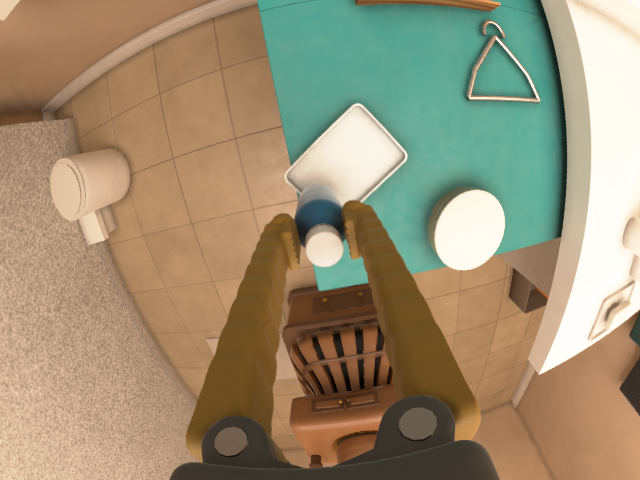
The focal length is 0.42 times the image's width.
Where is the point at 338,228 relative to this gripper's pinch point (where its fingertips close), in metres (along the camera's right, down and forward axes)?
(0.015, -0.002, -0.009)

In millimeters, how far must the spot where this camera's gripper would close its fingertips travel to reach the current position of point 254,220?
984

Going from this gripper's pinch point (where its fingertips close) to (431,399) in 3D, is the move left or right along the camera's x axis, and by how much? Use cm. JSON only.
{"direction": "right", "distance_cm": 2.7}

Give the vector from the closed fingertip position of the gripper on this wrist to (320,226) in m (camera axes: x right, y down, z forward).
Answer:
(0.000, -0.002, -0.033)

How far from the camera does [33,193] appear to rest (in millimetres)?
708

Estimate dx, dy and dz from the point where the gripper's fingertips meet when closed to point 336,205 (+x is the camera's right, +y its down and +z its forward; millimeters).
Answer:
(14, -23, 4)

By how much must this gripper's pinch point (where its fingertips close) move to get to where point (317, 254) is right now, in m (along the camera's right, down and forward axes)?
(-0.002, 0.019, -0.040)

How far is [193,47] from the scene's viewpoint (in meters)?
0.871

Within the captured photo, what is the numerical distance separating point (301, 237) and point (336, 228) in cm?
3.3

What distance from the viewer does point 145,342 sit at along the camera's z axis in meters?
1.375

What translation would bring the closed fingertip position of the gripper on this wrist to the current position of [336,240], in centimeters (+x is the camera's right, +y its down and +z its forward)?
(1.1, 0.8, -4.3)

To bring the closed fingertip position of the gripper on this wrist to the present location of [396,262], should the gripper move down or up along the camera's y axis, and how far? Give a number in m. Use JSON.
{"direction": "down", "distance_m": 0.019}

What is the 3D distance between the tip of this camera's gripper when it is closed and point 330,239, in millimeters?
44

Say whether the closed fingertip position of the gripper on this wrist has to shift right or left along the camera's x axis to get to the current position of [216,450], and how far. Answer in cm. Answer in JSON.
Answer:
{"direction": "left", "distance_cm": 2.6}

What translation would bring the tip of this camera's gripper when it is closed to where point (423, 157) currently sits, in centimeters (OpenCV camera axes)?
(14.3, -10.7, 10.8)

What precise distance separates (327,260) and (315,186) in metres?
0.146

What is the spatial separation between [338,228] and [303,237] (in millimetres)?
31

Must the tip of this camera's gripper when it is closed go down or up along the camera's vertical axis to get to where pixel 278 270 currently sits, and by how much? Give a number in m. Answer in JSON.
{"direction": "down", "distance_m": 0.027}

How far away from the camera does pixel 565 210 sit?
34.1cm

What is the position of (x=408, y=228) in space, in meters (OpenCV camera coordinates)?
(0.130, -0.017, 0.380)
